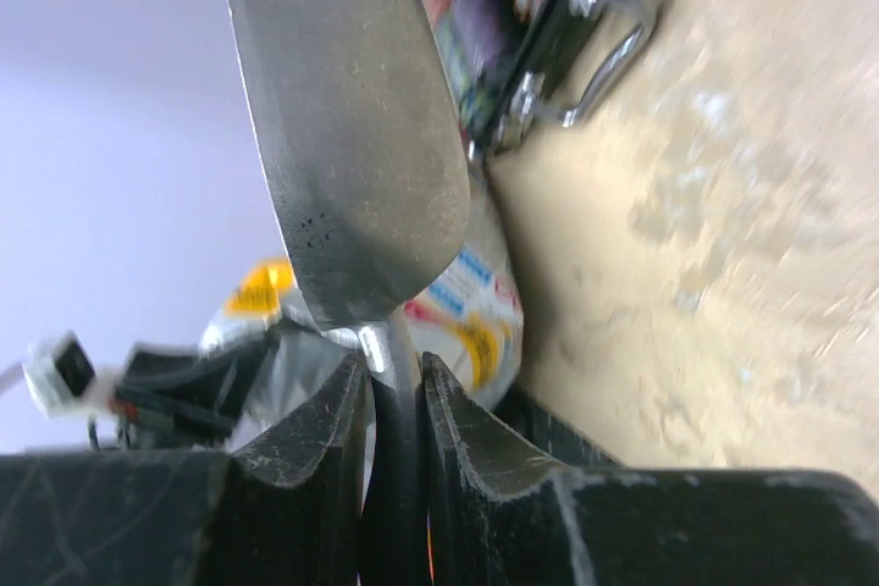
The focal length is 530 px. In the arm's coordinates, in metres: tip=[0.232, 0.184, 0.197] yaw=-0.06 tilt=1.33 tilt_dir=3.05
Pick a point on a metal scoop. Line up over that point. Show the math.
Metal scoop: at (353, 159)
Going straight down, the gripper lands: right of the image
Error right in the image ≈ 0.007 m (measured parallel to the ground, though from here the point appears left of the landing spot)
Error up in the image ≈ 0.078 m
Image right, in the arm's axes = (cos(yaw), sin(yaw)) = (cos(-0.06), sin(-0.06)) = (0.998, -0.060)
Image up, in the arm's axes = (-sin(yaw), cos(yaw)) = (0.060, 0.998)
Move = error right × image right + error up × image up = 0.007 × (0.998, -0.060) + 0.078 × (0.060, 0.998) = (0.012, 0.077) m
New position = tip + move = (0.232, 0.184) + (0.012, 0.077) = (0.244, 0.261) m
Length of the move = √(0.012² + 0.077²) = 0.078 m
Lined up already (within 0.02 m)? 0.078 ≥ 0.02, so no
